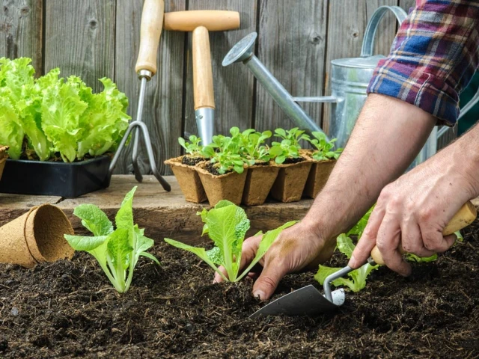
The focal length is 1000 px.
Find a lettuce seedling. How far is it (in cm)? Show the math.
Location: (229, 239)
Opposite edges: (165, 241), (293, 223)
Size in the image = √((293 − 165)² + (241 − 223)²) = 129 px
True size ≈ 15.3 cm
Distance from the camera = focal length × true size / size in the image = 1000 × 15.3 / 129 = 118.6 cm
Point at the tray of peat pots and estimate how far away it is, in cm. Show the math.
Location: (224, 169)
Opposite edges: (221, 200), (231, 128)
Size in the image = √((231 − 221)² + (200 − 128)²) = 73 px
True size ≈ 10.0 cm
Distance from the camera = focal length × true size / size in the image = 1000 × 10.0 / 73 = 137.0 cm
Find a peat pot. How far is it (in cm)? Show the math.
Location: (222, 185)
Opposite edges: (200, 178), (242, 191)
Size in the image = √((242 − 200)² + (191 − 178)²) = 44 px
True size ≈ 6.1 cm
Distance from the camera = focal length × true size / size in the image = 1000 × 6.1 / 44 = 138.6 cm
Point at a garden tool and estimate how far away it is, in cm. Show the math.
Location: (335, 298)
Opposite edges: (250, 315), (474, 212)
Size in the image = √((474 − 250)² + (315 − 212)²) = 247 px
True size ≈ 27.1 cm
Distance from the camera = focal length × true size / size in the image = 1000 × 27.1 / 247 = 109.7 cm
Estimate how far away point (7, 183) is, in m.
1.43
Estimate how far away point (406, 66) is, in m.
1.18
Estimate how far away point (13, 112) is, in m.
1.39
